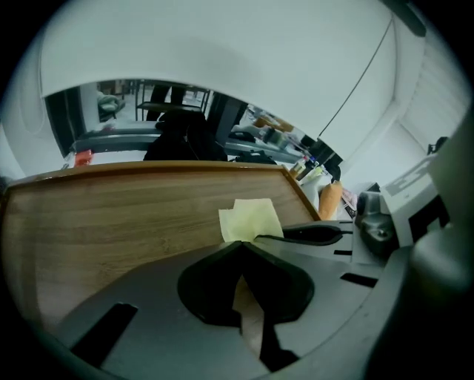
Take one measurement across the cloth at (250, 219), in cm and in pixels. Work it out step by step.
Real span ~ 7.0 cm
Edge pixels: (220, 223), (277, 216)
Span in the image = sqrt((277 - 220)**2 + (223 - 216)**2) = 57 px
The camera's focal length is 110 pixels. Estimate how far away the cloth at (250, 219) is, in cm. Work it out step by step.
Distance from the camera = focal length * real span / span in the image = 110 * 7.0 / 57 = 13.5 cm
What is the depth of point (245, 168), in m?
0.204
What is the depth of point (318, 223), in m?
0.115
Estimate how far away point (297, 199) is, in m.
0.230
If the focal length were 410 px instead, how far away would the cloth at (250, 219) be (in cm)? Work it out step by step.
Distance from the camera = focal length * real span / span in the image = 410 * 7.0 / 57 = 50.4 cm
